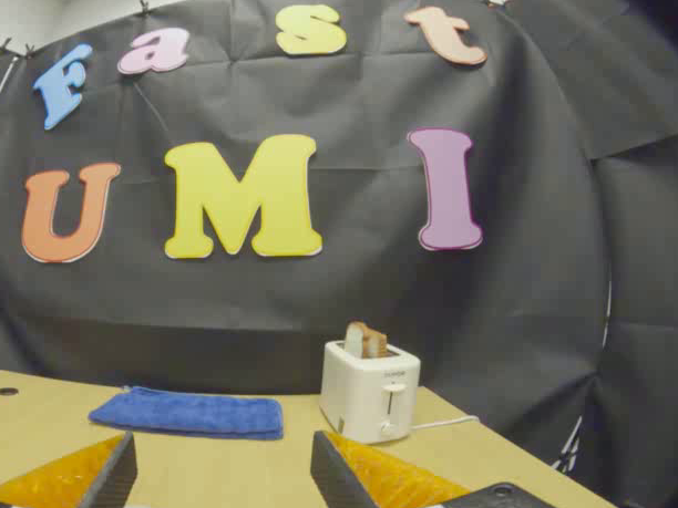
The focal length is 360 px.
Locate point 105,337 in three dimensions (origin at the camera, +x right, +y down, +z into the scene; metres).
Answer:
(-0.548, 0.226, 0.690)

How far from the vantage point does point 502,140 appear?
788 millimetres

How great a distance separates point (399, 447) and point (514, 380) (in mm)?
402

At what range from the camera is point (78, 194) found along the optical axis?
765mm

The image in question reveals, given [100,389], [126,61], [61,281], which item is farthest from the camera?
[126,61]

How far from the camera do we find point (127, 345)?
69.7 centimetres

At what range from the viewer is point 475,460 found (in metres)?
0.451

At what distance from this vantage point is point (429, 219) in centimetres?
75.9

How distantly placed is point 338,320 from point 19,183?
3.495 feet

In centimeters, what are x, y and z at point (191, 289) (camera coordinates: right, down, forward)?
(-33.1, 9.0, 74.4)

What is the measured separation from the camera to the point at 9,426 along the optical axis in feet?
1.155

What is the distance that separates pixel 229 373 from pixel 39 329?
0.547 m

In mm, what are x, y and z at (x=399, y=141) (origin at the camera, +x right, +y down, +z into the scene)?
(158, -299, 802)

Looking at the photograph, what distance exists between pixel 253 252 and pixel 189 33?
87.4 centimetres

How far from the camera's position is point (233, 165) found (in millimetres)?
802

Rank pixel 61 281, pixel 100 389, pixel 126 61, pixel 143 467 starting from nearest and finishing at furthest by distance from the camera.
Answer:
pixel 143 467 → pixel 100 389 → pixel 61 281 → pixel 126 61

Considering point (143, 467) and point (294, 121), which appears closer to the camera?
point (143, 467)

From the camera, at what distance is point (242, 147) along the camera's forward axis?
2.648 ft

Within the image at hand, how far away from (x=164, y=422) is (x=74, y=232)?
0.619m

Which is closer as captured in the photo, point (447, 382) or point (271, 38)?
point (447, 382)

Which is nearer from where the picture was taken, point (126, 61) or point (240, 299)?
point (240, 299)

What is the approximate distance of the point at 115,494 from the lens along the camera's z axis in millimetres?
78

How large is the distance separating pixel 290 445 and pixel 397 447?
0.603ft
